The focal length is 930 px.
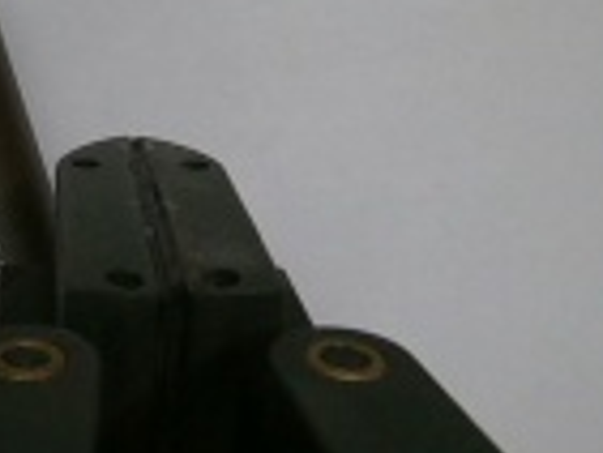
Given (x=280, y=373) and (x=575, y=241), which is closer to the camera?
(x=280, y=373)

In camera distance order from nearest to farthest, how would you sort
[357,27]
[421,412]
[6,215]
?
[421,412]
[6,215]
[357,27]

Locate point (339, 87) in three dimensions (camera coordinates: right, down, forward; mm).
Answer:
(5, -23, 157)

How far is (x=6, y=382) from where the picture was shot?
68 mm

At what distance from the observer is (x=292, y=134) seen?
0.15 meters

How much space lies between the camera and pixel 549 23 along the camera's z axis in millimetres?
181

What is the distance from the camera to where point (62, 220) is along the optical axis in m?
0.09

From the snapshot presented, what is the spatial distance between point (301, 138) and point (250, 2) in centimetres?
2.6

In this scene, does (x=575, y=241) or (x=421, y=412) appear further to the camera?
(x=575, y=241)

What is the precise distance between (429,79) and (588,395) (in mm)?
55

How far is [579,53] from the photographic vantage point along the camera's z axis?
180 mm

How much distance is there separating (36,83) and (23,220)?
46 mm

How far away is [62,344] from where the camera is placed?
0.07 metres

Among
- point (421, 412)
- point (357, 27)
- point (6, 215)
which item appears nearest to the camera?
point (421, 412)

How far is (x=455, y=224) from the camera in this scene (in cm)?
15.6

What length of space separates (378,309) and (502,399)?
0.073 feet

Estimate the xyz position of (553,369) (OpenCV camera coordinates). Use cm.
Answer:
(3.6, 2.2, 15.3)

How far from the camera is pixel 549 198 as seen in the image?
165 millimetres

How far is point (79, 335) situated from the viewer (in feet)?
0.26

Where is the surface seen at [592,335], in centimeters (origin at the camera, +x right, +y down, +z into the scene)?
(4.3, 1.7, 15.8)

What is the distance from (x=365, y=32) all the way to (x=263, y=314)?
0.301 ft

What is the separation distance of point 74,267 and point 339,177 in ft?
0.24
